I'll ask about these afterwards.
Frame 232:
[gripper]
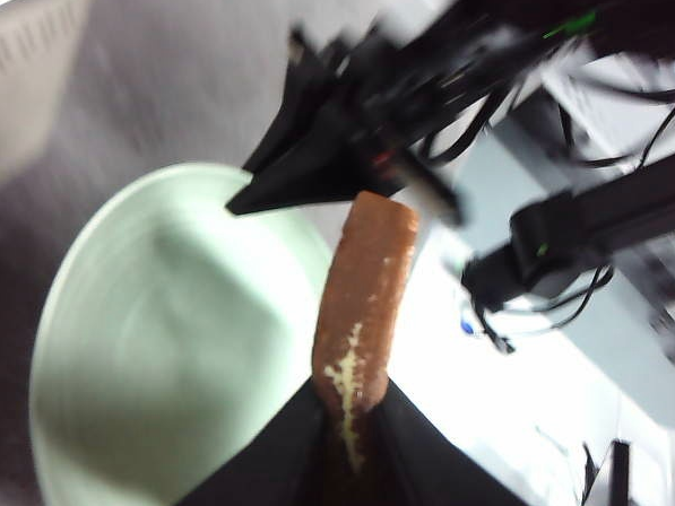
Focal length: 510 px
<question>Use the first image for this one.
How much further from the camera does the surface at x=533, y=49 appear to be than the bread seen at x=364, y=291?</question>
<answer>My estimate is 16.9cm.</answer>
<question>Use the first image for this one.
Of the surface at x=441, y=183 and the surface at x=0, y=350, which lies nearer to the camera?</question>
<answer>The surface at x=441, y=183 sits closer.</answer>
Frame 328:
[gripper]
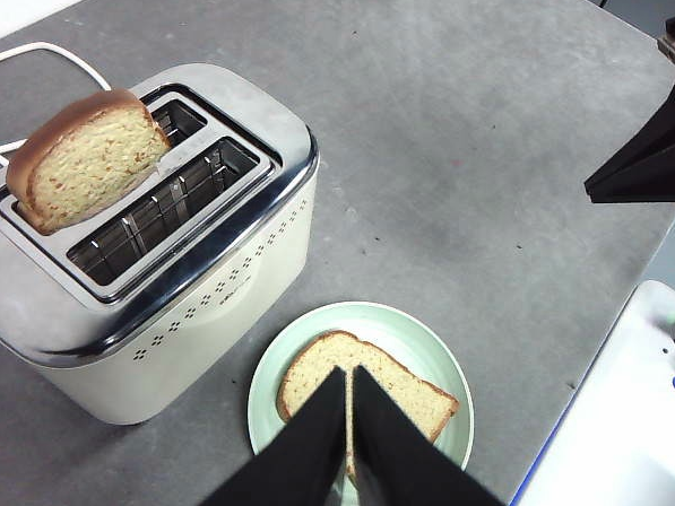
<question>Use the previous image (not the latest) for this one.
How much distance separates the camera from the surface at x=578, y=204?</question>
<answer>Roughly 44.8cm.</answer>
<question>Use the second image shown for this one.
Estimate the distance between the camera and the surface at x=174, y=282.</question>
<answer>32.5cm or so.</answer>
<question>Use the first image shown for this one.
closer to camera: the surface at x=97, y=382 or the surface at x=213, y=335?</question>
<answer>The surface at x=97, y=382, it seems.</answer>
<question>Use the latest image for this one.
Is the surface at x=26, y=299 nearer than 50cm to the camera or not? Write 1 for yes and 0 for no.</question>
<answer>1</answer>
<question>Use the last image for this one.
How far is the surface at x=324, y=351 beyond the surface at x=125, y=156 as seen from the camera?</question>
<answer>My estimate is 10.6cm.</answer>
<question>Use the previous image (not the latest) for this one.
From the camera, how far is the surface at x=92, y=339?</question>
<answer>Maybe 20.9cm.</answer>
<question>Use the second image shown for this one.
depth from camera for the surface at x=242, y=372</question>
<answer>The surface at x=242, y=372 sits about 48.9cm away.</answer>
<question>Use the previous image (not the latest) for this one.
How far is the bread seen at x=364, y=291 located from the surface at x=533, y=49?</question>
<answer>I'd say 22.4cm.</answer>
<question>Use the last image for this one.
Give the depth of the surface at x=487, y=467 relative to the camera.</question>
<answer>Somewhere near 46.6cm.</answer>
